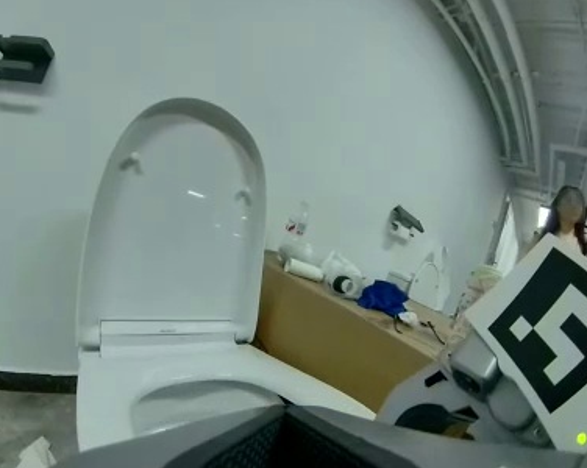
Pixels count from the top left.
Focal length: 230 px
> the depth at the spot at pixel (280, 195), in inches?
33.5 in.
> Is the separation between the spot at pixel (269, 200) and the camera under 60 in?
Yes.
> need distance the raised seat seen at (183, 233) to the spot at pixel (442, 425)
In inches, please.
20.1 in.
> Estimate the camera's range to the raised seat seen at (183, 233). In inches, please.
18.7 in.
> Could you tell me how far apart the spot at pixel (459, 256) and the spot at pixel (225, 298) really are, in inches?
81.9 in.
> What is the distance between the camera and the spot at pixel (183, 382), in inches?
13.6 in.
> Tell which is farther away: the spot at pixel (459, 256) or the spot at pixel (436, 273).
The spot at pixel (459, 256).
